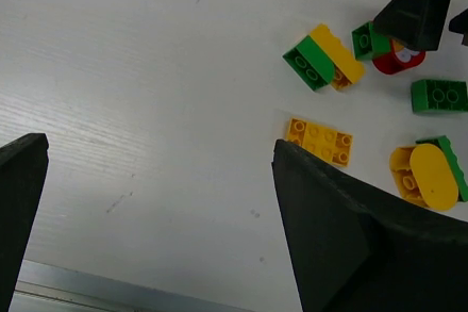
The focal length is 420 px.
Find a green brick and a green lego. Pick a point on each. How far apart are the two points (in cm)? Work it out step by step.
Green brick: at (371, 44), depth ≈ 40.6 cm
Green lego: at (307, 60), depth ≈ 38.6 cm
Difference across the image ≈ 7.2 cm
Depth difference = 40.6 - 38.6 = 2.0 cm
Distance = √(difference across the image² + depth difference²) = √(7.2² + 2.0²) = 7.5 cm
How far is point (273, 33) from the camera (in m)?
0.42
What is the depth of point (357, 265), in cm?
8.1
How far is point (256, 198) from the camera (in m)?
0.39
